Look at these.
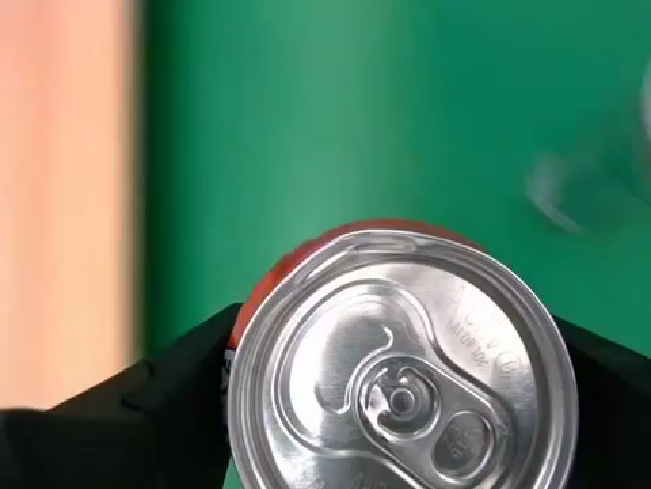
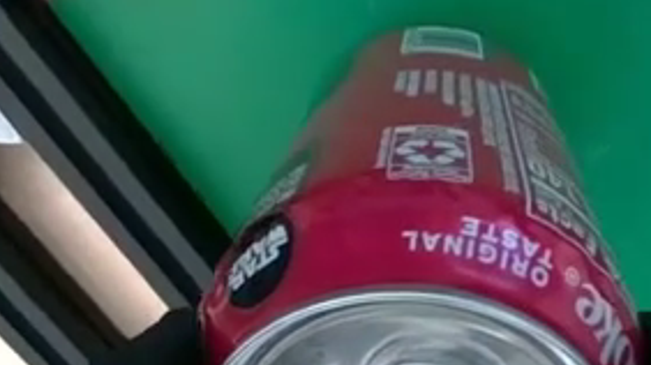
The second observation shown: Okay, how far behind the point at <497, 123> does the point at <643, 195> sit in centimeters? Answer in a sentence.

The distance from the camera to the point at <643, 195> minus the distance to the point at <497, 123> comes out to 6.5 cm.

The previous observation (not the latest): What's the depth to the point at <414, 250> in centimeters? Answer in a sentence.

The camera is separated from the point at <414, 250> by 7.8 cm.

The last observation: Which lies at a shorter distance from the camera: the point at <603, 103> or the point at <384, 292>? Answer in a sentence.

Checking the point at <603, 103> against the point at <384, 292>, the one with less depth is the point at <384, 292>.

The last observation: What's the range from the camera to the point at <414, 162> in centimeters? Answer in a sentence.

The point at <414, 162> is at a depth of 9.6 cm.

